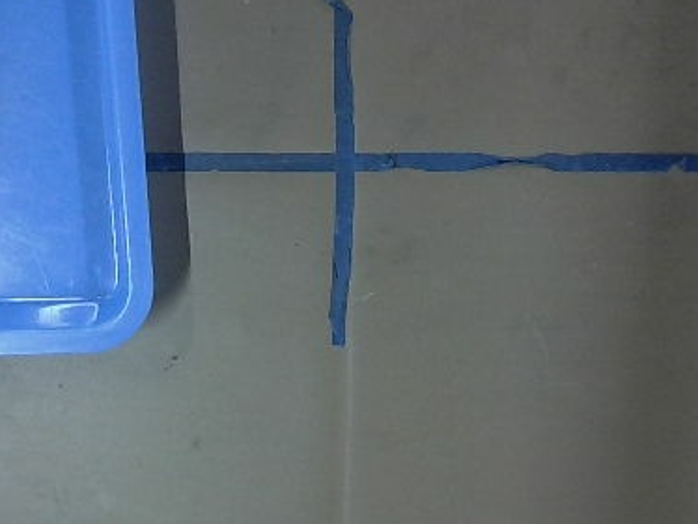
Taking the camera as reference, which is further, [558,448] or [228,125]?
[558,448]

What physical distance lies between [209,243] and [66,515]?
0.606 ft

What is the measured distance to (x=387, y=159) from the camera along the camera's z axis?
46.6cm

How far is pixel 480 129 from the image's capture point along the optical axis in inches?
18.31

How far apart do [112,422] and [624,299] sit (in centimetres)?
29.5

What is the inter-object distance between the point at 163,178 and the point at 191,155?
0.02 m

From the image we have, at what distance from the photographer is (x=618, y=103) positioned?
1.524 feet

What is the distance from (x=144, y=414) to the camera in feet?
1.60

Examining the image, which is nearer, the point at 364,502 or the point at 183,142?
the point at 183,142

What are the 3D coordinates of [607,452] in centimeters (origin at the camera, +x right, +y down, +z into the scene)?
(14.7, 10.9, 49.9)

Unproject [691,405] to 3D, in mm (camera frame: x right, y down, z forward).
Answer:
(193, 81, 495)

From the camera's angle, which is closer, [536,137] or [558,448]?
[536,137]

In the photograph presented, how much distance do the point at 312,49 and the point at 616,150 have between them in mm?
169

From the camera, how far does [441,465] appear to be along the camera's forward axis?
1.633 ft

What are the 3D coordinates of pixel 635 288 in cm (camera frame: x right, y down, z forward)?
(15.7, 1.4, 48.2)

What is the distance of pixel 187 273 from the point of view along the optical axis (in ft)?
1.56

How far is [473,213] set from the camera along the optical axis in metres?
0.47

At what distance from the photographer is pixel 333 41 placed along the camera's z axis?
1.493ft

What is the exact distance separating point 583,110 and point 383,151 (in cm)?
10.7

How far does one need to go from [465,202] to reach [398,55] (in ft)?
0.28

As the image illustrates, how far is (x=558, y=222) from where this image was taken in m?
0.47
